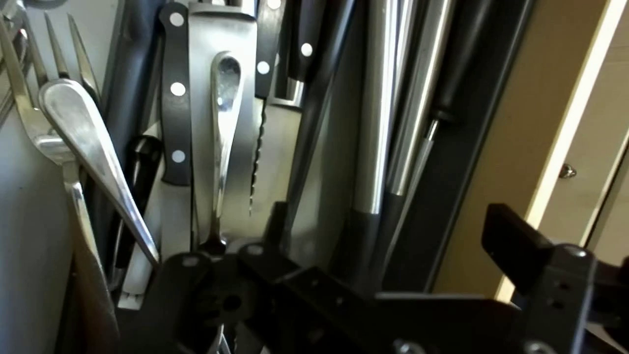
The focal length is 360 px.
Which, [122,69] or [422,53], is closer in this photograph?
[122,69]

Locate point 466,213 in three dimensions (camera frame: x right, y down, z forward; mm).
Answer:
(105, 25, 254)

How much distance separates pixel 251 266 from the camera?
0.353 ft

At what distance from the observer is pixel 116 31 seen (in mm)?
203

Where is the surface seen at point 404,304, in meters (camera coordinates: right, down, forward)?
(0.023, 0.033, 0.095)

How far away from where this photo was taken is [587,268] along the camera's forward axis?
4.17 inches

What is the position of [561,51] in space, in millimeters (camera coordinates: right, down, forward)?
(143, -74, 210)

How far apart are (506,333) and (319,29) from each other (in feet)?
0.623

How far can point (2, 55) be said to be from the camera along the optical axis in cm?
18.6

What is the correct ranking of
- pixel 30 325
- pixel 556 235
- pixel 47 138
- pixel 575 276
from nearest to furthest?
1. pixel 575 276
2. pixel 47 138
3. pixel 30 325
4. pixel 556 235

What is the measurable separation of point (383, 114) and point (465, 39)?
86 mm

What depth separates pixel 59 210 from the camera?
21.7 centimetres

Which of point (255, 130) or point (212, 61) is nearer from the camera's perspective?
point (212, 61)

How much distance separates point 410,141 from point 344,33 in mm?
81

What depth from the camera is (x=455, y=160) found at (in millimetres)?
258

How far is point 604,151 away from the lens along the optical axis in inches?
25.56

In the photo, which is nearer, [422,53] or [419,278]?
[422,53]

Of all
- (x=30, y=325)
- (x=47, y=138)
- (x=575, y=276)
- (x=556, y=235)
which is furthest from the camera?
(x=556, y=235)

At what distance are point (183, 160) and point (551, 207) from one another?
747 mm

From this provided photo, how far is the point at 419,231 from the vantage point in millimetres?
272

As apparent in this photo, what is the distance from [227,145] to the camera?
21.5 centimetres

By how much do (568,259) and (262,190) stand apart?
16.9 centimetres

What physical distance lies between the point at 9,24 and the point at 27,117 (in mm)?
47
